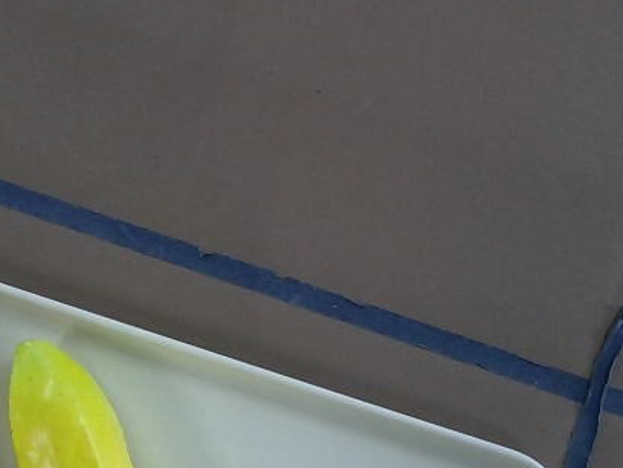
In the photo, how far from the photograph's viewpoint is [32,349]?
0.825ft

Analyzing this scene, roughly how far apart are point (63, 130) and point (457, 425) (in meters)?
0.196

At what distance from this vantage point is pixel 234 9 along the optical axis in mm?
301

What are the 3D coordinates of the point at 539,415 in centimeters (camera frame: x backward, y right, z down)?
(-27.8, 9.0, 7.2)

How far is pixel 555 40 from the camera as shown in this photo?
30.6 centimetres

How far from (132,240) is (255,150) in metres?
0.062

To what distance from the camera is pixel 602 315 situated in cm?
28.7

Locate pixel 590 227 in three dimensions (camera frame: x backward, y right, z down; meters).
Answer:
(-0.293, 0.113, -0.003)

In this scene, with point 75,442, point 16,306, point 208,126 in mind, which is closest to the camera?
point 75,442

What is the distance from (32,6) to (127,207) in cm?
9.2

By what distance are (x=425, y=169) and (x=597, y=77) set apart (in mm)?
83

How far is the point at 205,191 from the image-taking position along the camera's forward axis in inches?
11.28

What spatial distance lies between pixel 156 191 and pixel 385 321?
0.105 metres

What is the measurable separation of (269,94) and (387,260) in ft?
0.273

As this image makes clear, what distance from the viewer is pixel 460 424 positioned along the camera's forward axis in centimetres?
27.6

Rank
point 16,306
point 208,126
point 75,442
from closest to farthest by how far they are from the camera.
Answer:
1. point 75,442
2. point 16,306
3. point 208,126

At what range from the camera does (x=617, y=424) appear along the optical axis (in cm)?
28.0

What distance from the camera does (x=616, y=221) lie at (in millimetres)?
294

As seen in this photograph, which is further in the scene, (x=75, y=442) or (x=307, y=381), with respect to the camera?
(x=307, y=381)

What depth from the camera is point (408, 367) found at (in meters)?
0.279

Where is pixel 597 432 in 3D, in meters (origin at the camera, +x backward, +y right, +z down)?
(-0.279, 0.113, 0.078)

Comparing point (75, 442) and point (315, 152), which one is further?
point (315, 152)
